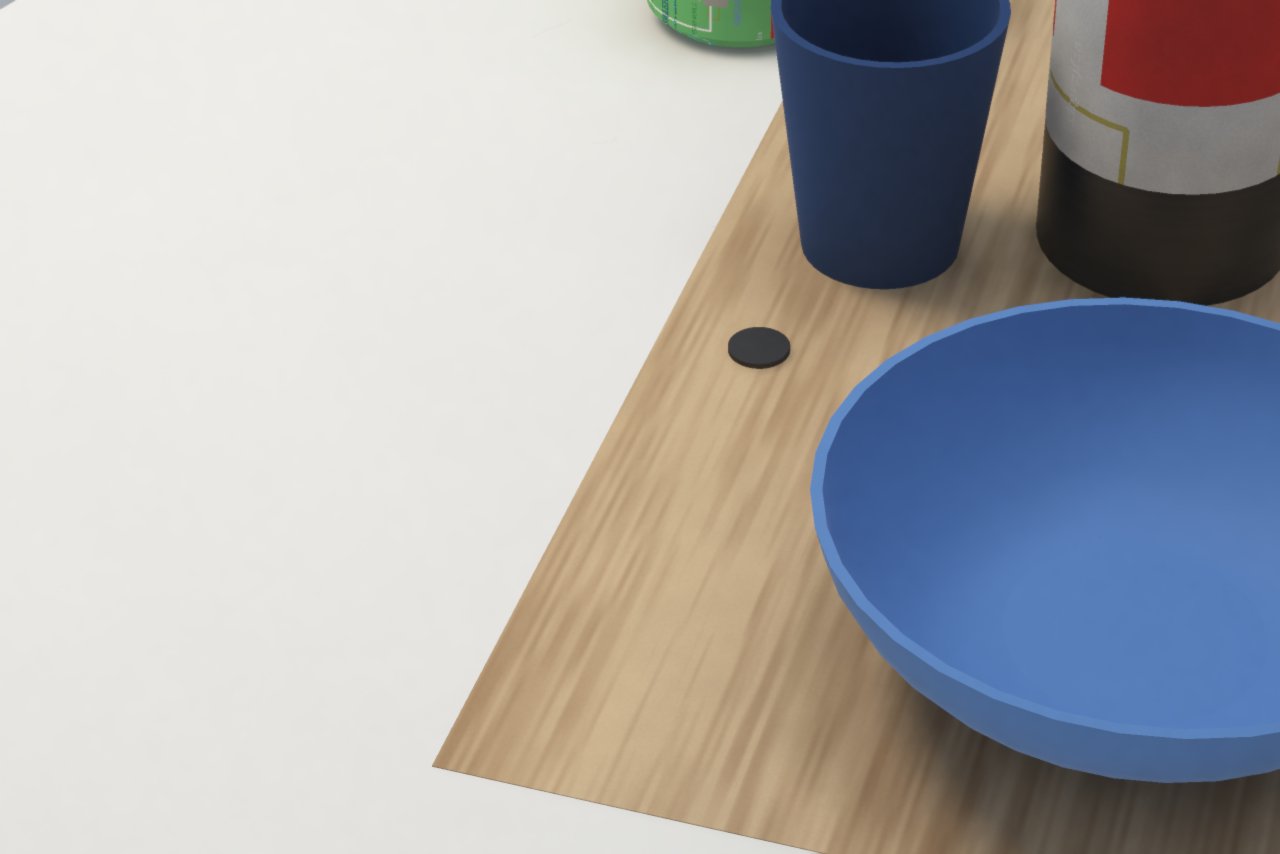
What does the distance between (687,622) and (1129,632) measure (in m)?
0.112

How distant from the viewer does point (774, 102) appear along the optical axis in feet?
2.954

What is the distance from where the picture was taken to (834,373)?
784 mm

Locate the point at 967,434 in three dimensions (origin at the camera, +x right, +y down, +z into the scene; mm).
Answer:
(87, 2, 723)

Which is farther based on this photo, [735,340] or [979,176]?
[979,176]

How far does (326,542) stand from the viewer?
0.730 m

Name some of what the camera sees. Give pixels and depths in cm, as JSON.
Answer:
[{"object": "coin", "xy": [759, 347], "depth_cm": 79.1}]

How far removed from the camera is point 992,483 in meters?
0.723

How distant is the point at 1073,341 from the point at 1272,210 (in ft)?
0.339

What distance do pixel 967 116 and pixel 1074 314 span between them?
8.2cm

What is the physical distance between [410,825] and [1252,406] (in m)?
0.249

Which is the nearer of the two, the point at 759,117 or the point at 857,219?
the point at 857,219

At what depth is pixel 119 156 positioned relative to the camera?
88.2 centimetres

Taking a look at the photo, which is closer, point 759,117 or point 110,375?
point 110,375

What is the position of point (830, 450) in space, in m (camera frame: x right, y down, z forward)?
(0.047, 0.006, 0.681)

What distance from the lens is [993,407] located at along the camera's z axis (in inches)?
28.62

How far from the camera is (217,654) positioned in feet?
2.286

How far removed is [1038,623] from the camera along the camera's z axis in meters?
0.694
